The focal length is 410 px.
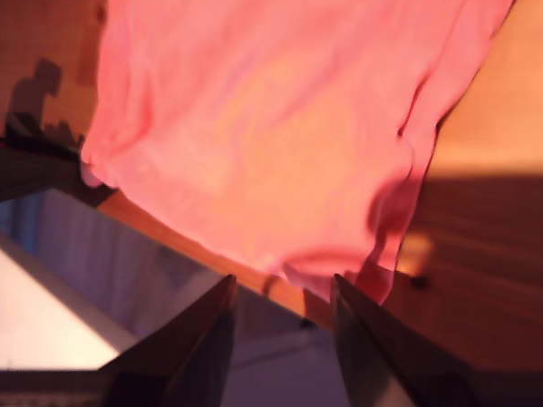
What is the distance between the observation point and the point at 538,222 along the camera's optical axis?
0.134 m

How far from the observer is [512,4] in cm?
14.1

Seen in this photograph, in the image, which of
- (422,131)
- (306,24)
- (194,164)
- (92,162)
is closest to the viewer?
(422,131)

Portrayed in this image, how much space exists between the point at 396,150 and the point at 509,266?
5.5cm

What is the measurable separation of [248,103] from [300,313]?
0.341 feet

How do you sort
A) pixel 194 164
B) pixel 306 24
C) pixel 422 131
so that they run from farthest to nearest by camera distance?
pixel 194 164 > pixel 306 24 > pixel 422 131

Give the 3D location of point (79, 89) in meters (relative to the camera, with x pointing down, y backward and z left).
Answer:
(-0.091, -0.329, 0.152)

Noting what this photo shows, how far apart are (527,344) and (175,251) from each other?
0.611 feet

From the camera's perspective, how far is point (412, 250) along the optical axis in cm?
16.0

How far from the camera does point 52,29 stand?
1.192ft

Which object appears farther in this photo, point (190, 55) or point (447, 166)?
point (190, 55)

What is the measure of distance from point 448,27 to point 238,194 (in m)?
0.115

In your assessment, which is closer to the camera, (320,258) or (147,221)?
(320,258)

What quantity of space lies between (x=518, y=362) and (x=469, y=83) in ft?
0.316

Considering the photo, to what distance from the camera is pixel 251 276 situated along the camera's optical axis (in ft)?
0.695

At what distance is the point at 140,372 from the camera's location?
7.1 cm

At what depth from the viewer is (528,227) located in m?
0.136

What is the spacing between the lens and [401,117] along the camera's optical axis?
0.500ft

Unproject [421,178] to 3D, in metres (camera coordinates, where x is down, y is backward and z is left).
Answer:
(-0.010, -0.156, -0.057)

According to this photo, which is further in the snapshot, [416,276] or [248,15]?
[248,15]

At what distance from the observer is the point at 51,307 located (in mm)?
333

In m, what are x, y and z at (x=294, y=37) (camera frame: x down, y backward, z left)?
(-0.076, -0.189, -0.010)
